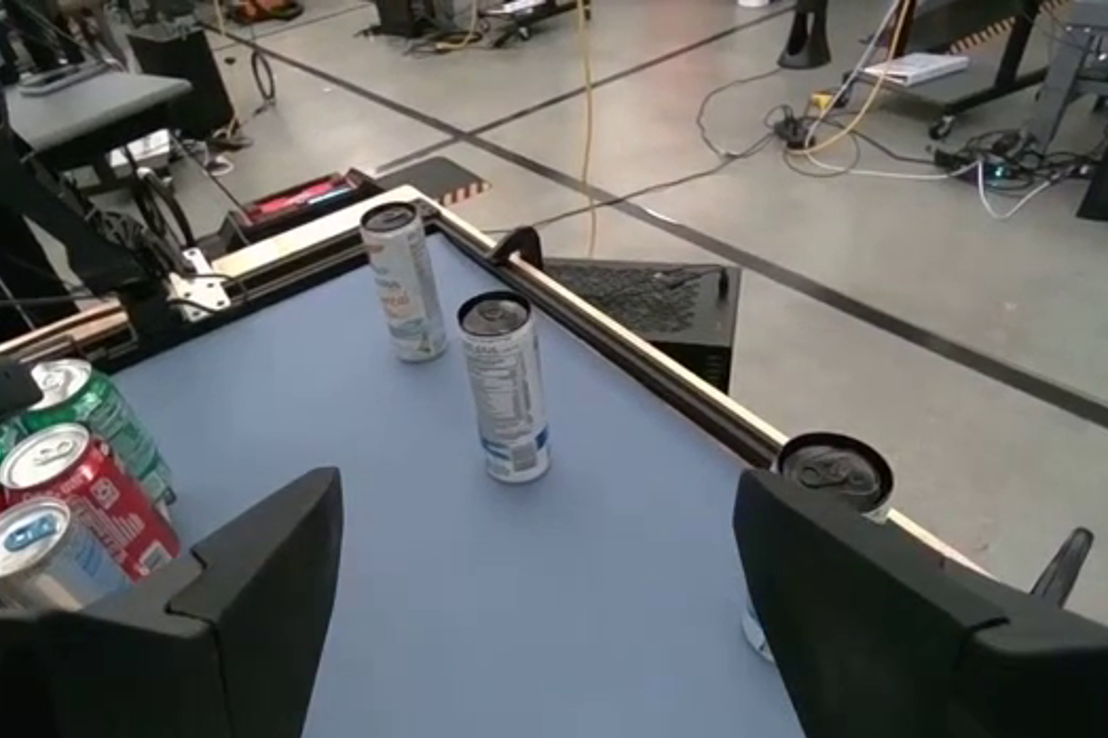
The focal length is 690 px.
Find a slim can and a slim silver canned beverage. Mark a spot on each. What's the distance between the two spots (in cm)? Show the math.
Slim can: pixel (56, 569), depth ~ 35.2 cm
Slim silver canned beverage: pixel (497, 324), depth ~ 48.6 cm
Gap in the image plane ~ 26.9 cm
Depth gap = 48.6 - 35.2 = 13.4 cm
Distance = sqrt(gap in the image plane**2 + depth gap**2) = sqrt(26.9**2 + 13.4**2) = 30.1 cm
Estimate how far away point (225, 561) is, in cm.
7.1
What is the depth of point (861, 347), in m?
1.846
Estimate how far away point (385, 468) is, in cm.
61.1
